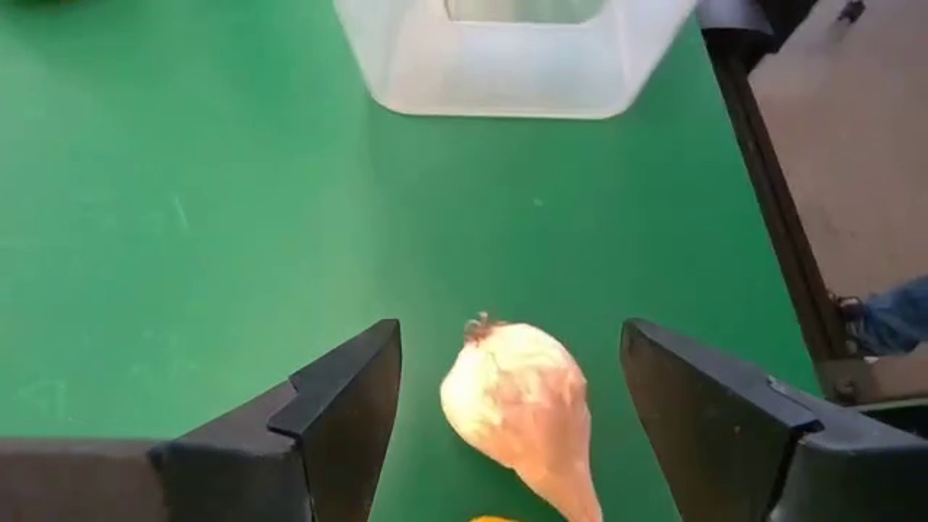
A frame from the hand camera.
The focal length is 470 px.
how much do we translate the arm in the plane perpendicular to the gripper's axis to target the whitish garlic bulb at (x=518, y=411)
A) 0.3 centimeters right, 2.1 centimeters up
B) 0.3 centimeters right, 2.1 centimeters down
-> B)
